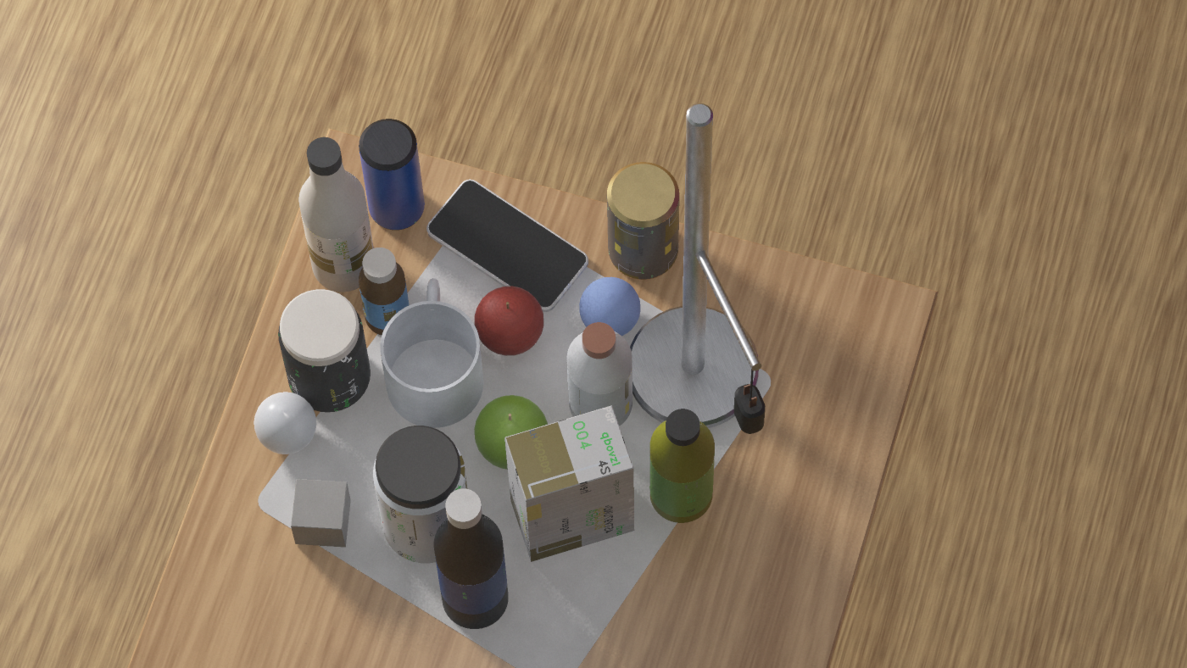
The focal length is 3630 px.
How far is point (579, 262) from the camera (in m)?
3.397
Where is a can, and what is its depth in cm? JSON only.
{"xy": [643, 220], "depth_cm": 328.9}
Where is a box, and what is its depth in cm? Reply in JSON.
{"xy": [571, 483], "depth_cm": 315.1}
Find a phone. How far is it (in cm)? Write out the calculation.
Pixel: (507, 244)
Opposite edges: (444, 203), (570, 286)
Size in pixels = √((570 − 444)² + (286 − 203)²) = 151 px
Real size ≈ 14.6 cm
Distance from the camera = focal length × real size / size in pixels = 3630 × 14.6 / 151 = 351.0 cm
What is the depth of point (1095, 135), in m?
4.147
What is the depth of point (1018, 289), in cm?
407.1
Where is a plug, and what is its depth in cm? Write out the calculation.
Pixel: (749, 409)
Opposite edges: (741, 385), (757, 431)
Size in pixels = √((757 − 741)² + (431 − 385)²) = 49 px
Real size ≈ 4.4 cm
Distance from the camera = focal length × real size / size in pixels = 3630 × 4.4 / 49 = 326.0 cm
